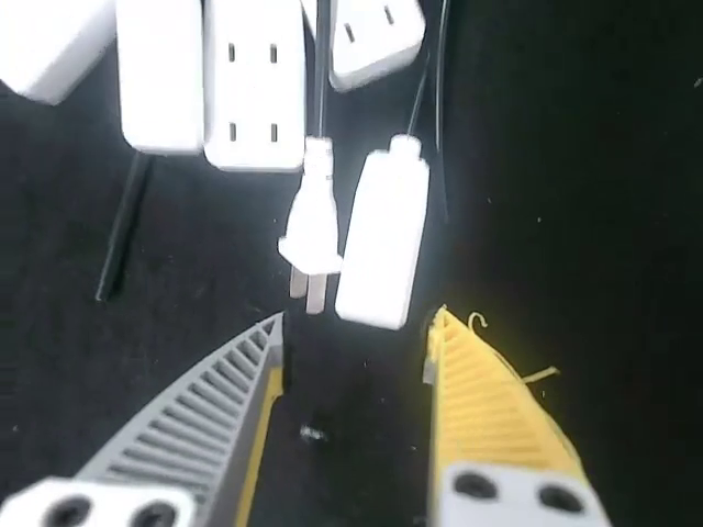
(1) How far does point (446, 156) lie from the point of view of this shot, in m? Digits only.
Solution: 0.167
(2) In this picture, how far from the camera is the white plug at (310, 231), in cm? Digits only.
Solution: 15.1
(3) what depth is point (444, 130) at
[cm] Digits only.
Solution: 16.6
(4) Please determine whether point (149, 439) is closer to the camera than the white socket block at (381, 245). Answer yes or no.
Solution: Yes.
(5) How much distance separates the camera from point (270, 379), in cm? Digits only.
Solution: 11.3
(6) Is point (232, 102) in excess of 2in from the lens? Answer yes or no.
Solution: Yes.
